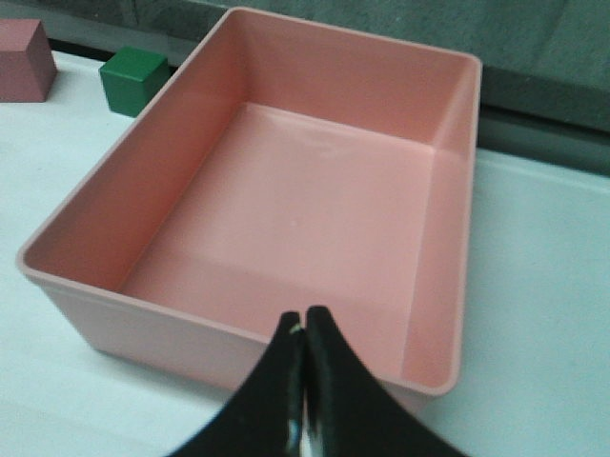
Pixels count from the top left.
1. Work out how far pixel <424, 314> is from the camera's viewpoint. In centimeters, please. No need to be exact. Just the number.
32
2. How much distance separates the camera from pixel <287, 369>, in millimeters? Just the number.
84
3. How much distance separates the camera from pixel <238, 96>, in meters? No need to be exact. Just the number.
0.51
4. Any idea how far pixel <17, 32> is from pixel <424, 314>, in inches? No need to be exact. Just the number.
18
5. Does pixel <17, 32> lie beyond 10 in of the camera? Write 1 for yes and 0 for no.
1
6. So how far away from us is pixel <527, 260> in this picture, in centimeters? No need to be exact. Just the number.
41
